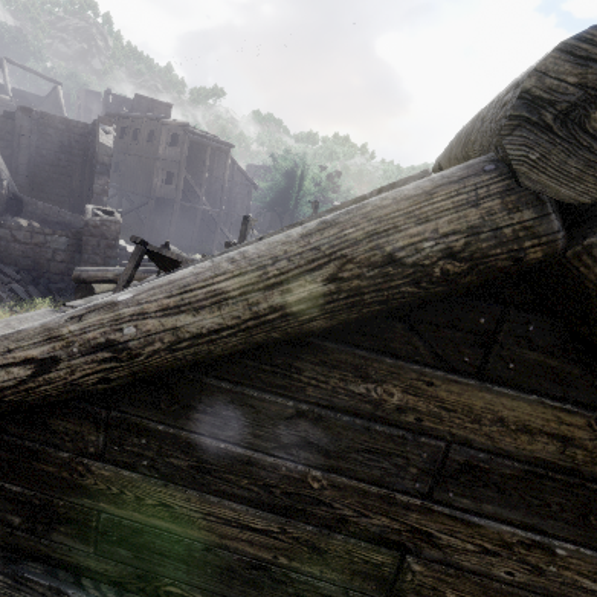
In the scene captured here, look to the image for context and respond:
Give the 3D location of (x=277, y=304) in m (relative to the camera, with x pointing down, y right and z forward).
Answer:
(0.03, -0.08, 1.75)

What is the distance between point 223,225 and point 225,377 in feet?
150

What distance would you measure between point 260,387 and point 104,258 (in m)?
18.3

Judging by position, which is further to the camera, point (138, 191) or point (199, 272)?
point (138, 191)

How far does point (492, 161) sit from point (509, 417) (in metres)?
0.97

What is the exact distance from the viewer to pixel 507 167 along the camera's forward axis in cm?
157

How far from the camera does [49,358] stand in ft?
6.51

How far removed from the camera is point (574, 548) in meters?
2.04

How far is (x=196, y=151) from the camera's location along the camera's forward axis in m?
42.8

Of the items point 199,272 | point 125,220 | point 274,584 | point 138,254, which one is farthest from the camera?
point 125,220

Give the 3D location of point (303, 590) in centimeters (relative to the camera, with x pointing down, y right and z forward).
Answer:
(145, 2, 228)

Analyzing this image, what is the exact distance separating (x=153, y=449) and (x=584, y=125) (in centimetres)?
201

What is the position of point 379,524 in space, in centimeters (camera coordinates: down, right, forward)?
(103, 36, 214)

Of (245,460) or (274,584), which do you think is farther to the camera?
(274,584)

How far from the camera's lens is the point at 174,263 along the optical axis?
8.25 metres

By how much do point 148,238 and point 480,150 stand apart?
42.5 m

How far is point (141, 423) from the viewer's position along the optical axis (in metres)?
2.17

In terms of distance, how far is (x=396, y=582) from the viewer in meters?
2.20

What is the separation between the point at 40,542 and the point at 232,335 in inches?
69.4

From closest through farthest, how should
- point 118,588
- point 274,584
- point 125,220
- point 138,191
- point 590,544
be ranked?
point 590,544 < point 274,584 < point 118,588 < point 138,191 < point 125,220

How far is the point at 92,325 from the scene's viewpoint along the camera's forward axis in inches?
76.2

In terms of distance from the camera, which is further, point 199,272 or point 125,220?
point 125,220

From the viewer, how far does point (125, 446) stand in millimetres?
2213
